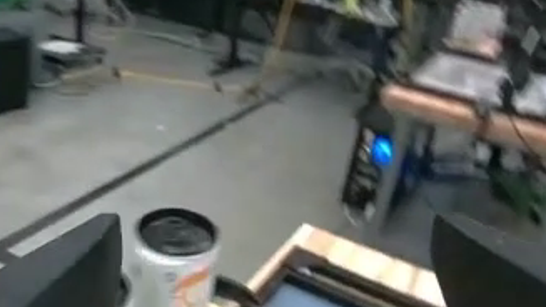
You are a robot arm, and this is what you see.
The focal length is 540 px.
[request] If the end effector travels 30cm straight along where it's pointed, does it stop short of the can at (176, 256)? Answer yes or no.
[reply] no
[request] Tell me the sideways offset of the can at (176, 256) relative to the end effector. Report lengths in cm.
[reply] 4.3cm to the left
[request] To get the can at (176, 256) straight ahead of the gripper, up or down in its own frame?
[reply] down
